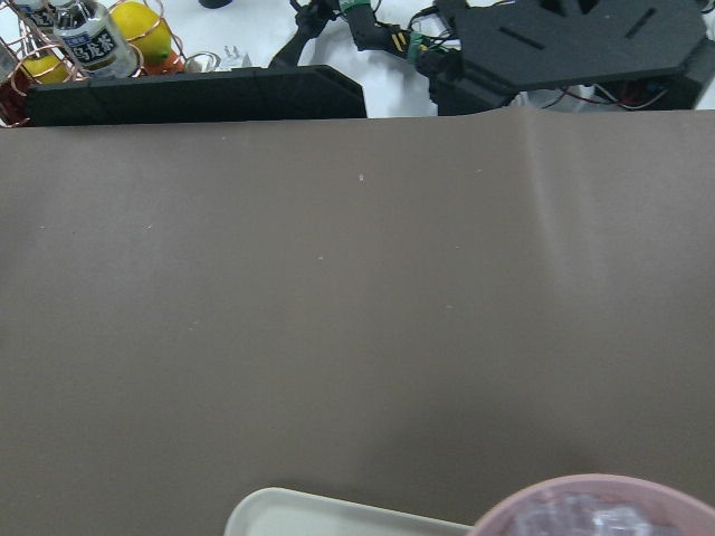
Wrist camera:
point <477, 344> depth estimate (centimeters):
42
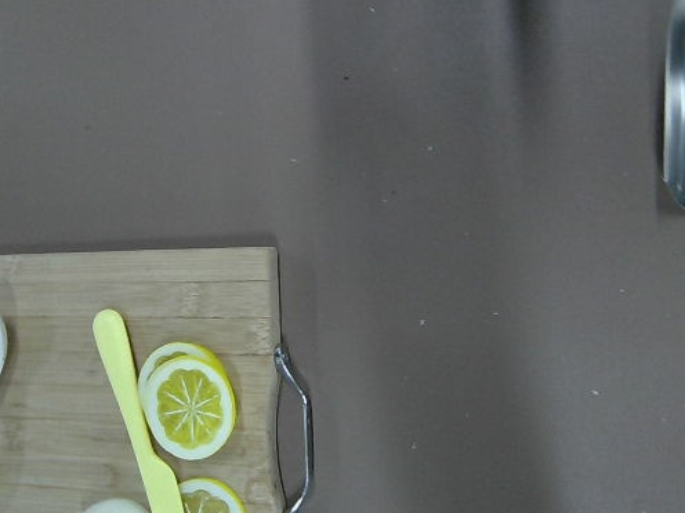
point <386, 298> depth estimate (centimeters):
39
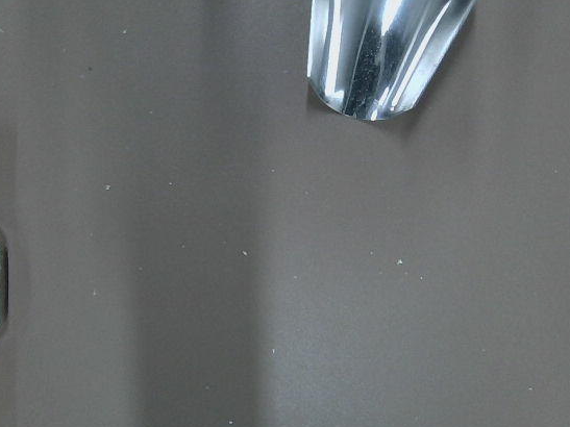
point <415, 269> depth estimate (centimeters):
32
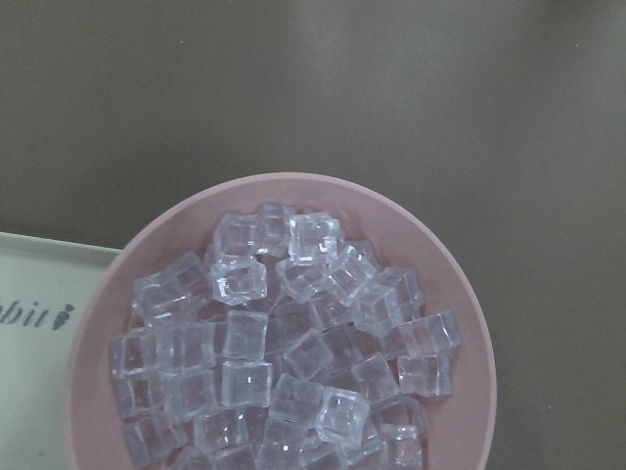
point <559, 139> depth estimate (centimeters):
40
